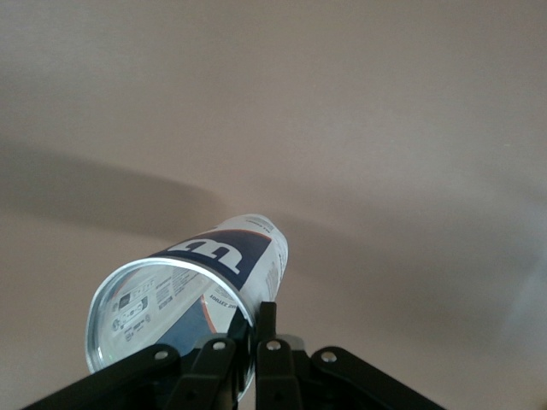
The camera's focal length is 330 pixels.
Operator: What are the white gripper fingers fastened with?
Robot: The gripper fingers are black, not white, and they have silver-coloured screws.
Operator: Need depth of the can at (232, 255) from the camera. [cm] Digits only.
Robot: 16.1
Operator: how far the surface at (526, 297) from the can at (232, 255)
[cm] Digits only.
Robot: 64.3
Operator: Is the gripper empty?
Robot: No, it's holding something.
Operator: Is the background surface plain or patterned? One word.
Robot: Plain
